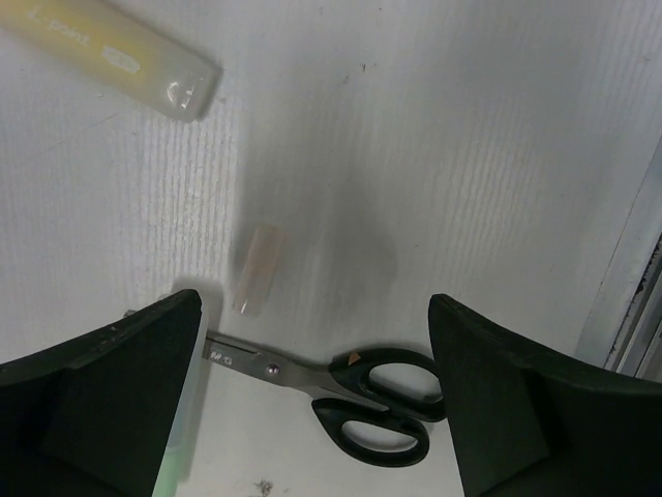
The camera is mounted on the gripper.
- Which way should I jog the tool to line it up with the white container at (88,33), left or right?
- I'm going with left.
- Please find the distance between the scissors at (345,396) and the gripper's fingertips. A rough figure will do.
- 67 mm, roughly.
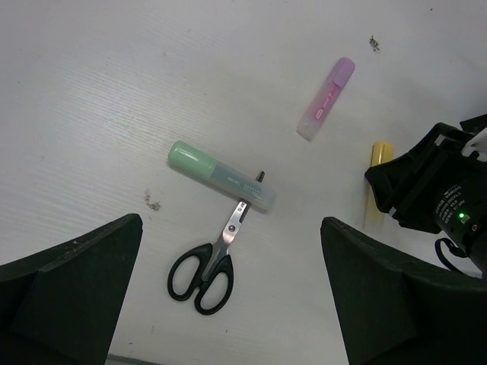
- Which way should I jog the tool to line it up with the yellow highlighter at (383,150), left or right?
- I'm going with right.
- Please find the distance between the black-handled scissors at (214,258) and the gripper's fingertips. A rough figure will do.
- 158 mm, roughly.
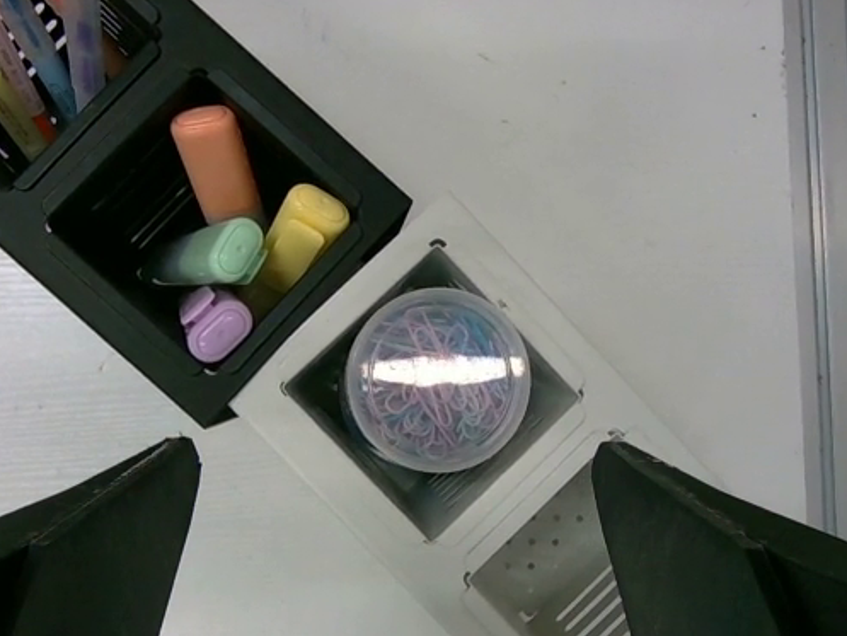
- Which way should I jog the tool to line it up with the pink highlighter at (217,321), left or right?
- I'm going with left.
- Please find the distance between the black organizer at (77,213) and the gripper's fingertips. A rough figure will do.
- 157 mm, roughly.
